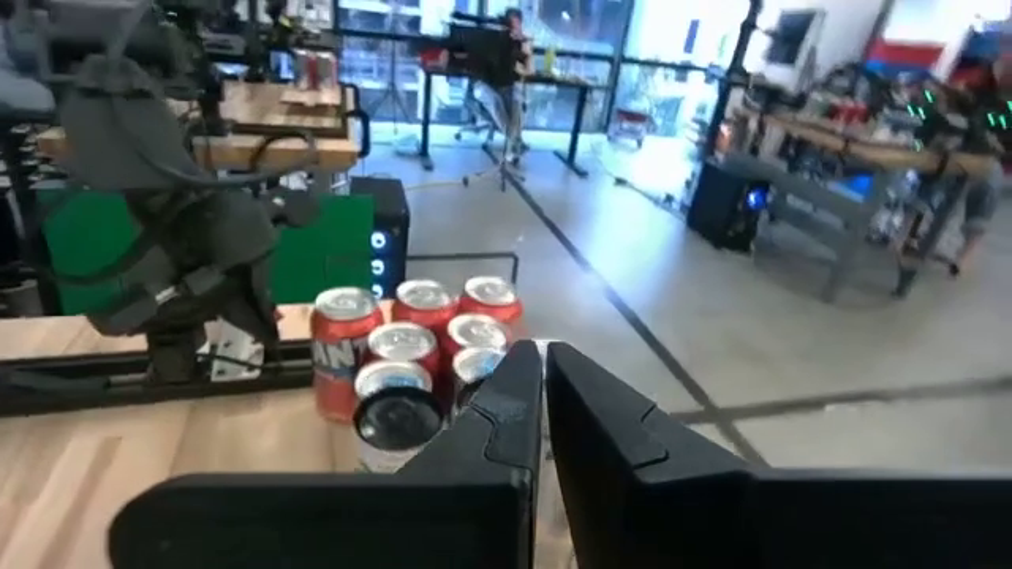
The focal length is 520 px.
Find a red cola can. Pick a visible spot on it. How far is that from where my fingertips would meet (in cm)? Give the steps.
Where the fingertips would meet: pixel (552, 366), depth: about 10.9 cm
Red cola can: pixel (402, 342), depth: about 41.9 cm
Forward = object depth - fingertip depth = 41.9 - 10.9 = 31.0 cm
Right of the fingertips: about -9.2 cm
Down from the fingertips: about 3.3 cm
Straight-line distance = sqrt(forward^2 + right^2 + down^2) = sqrt(31.0^2 + (-9.2)^2 + 3.3^2) = 32.5 cm
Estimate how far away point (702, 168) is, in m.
3.468
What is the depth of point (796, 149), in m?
3.466
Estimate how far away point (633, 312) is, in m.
2.522
